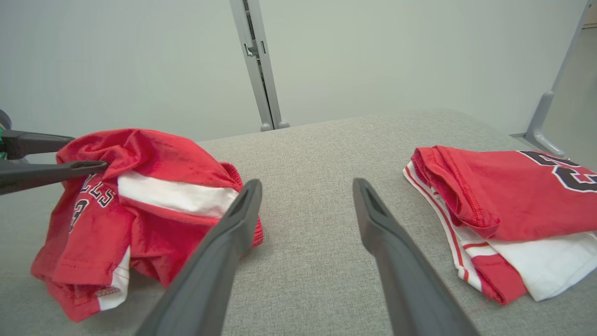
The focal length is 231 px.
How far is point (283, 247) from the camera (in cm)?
24.3
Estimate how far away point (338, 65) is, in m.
0.737
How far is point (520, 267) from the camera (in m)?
0.186
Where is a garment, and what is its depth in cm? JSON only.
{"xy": [149, 163], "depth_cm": 24.0}
